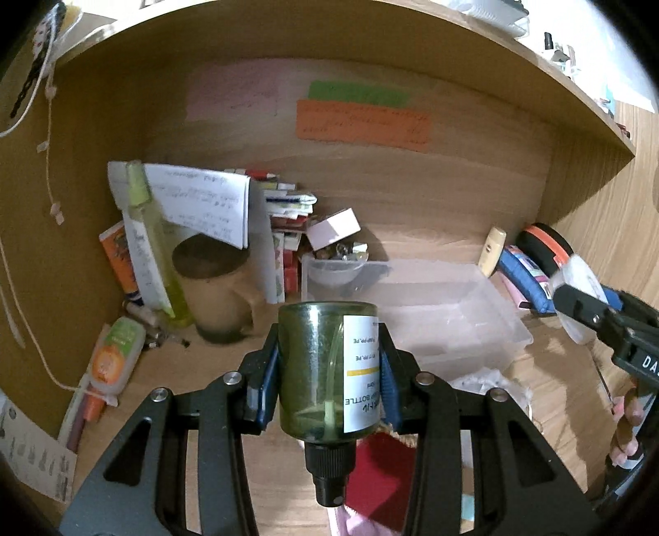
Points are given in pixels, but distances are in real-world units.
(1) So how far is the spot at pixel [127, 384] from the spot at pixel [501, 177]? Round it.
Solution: Just about 67 cm.
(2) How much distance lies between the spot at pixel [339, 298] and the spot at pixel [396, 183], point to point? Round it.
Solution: Close to 21 cm.
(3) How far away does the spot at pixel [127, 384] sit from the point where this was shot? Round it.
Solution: About 20 cm.
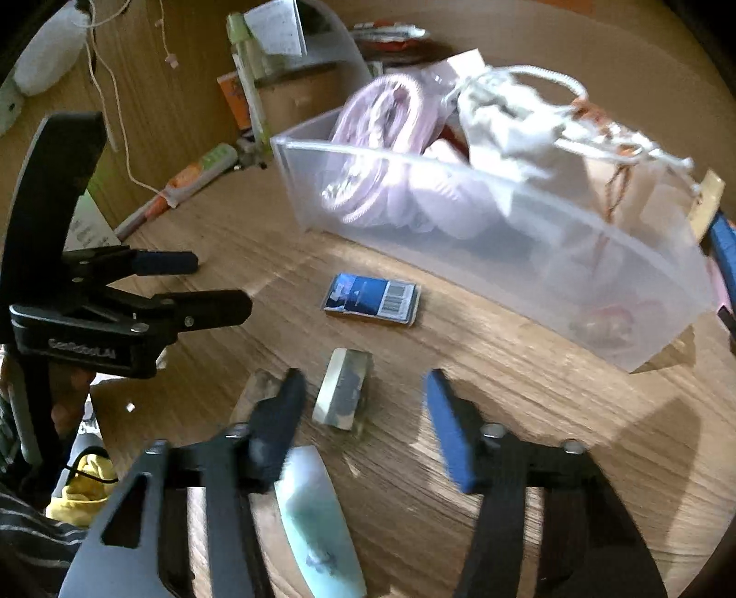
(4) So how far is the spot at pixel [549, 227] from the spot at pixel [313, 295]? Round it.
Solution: Just about 13 cm.
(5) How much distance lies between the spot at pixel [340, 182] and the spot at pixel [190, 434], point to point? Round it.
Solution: Close to 17 cm.
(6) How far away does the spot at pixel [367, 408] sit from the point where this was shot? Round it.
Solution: About 12 cm.
